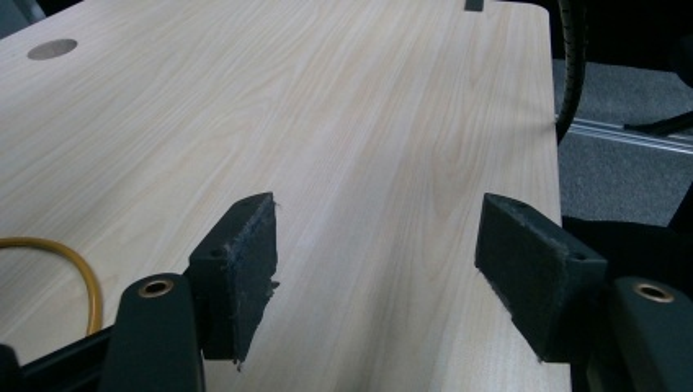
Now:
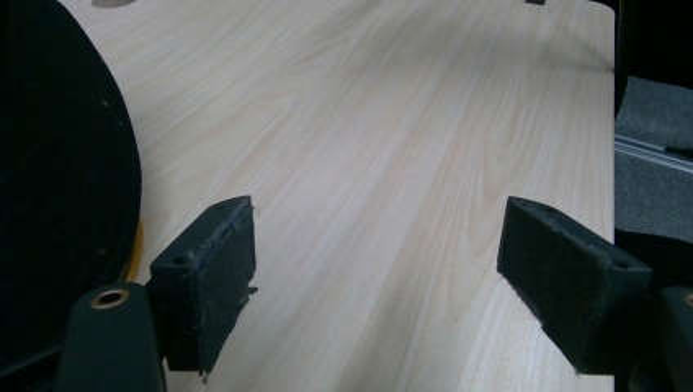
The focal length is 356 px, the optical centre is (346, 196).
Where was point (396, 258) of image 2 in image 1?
[351, 294]
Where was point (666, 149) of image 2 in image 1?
[624, 127]
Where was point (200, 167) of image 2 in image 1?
[148, 221]
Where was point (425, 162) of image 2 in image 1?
[376, 187]
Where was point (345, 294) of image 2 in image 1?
[302, 339]
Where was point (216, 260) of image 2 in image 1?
on the gripper
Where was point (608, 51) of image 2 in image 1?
[546, 52]
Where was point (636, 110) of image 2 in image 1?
[592, 92]
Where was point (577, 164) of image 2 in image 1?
[523, 171]
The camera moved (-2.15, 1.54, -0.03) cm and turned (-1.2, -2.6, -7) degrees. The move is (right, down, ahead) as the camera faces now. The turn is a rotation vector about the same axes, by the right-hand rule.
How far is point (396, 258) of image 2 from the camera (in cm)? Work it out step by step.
Same point in image 1: (351, 294)
Lens distortion: small
Corrected for the turn = (351, 294) rotated by (1.2, 2.6, 7) degrees = (356, 287)
Parallax in x = 356 - 396 = -40 px
Pixels from centre = 356 - 346 = 10 px
Depth = (focal length * move right - pixels from centre * move ahead) / parallax = (356 * (-2.15) - 10 * (-0.03)) / (-40) = (-765.4 - (-0.3)) / (-40) = -765.1 / (-40) = 19.1 cm
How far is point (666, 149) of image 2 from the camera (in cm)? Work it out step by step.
Same point in image 1: (624, 127)
Lens distortion: small
Corrected for the turn = (624, 127) rotated by (1.2, 2.6, 7) degrees = (659, 153)
Parallax in x = 659 - 666 = -7 px, too small to triangulate
Depth ~ 126.4 cm
